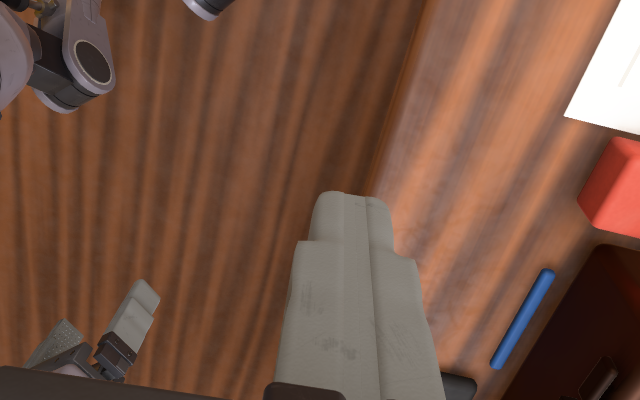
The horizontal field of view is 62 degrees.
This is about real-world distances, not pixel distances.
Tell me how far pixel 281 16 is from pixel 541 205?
2.726ft

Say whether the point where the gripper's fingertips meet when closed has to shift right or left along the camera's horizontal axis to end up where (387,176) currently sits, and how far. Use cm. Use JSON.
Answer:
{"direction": "right", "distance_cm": 7.2}

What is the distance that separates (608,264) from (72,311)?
1669 millimetres

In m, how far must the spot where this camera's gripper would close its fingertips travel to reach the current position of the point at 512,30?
0.457

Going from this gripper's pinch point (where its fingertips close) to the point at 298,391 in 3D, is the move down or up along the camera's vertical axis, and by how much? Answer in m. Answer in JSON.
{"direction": "down", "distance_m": 0.018}

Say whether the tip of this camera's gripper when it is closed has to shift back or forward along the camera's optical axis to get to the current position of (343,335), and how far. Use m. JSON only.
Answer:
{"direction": "back", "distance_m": 0.061}

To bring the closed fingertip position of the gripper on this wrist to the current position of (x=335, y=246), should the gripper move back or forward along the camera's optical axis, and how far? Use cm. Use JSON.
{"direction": "back", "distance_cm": 3.5}

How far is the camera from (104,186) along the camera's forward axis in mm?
1510

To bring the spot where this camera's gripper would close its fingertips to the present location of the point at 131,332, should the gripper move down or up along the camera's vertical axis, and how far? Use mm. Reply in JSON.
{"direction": "down", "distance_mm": 101}

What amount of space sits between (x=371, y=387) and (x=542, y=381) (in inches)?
26.89

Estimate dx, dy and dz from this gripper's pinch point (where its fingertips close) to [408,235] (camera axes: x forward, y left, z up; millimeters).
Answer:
(508, -103, -34)

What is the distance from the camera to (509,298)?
0.698m

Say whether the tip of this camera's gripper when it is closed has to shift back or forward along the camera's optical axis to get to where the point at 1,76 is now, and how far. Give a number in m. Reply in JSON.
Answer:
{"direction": "forward", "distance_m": 0.205}

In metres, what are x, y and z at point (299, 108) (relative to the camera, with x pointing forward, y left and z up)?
(1.348, 0.052, 0.234)

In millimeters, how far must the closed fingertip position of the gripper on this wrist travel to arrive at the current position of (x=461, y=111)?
460

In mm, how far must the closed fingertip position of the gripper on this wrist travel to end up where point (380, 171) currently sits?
474

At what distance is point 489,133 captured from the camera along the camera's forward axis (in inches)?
23.05

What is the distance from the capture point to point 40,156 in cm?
147.6

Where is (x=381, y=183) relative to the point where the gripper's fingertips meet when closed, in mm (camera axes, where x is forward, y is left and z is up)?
(474, -66, 30)

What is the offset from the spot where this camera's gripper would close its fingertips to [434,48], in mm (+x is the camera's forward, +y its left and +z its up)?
(391, -111, 167)
